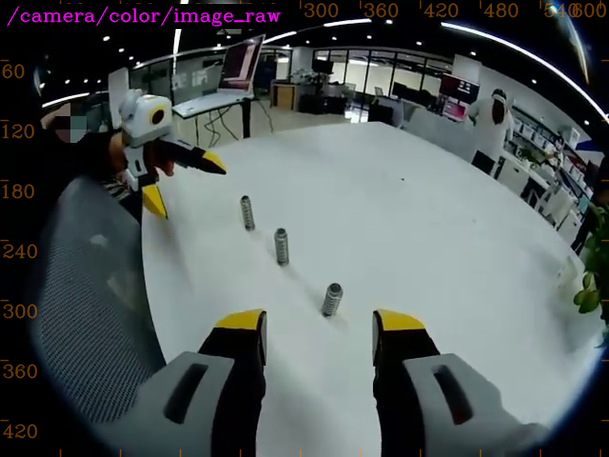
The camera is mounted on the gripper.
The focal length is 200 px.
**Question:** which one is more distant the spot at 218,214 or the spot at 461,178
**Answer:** spot at 461,178

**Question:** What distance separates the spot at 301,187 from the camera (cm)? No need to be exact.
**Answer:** 42

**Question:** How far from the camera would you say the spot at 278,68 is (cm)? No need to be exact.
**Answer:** 390

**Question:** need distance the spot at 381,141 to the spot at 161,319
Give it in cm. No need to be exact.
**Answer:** 87

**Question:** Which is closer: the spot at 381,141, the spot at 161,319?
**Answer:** spot at 161,319

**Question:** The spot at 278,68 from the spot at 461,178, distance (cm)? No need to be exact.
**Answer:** 527

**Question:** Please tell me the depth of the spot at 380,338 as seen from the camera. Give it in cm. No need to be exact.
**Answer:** 8

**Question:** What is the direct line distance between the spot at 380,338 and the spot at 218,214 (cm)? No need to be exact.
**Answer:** 34

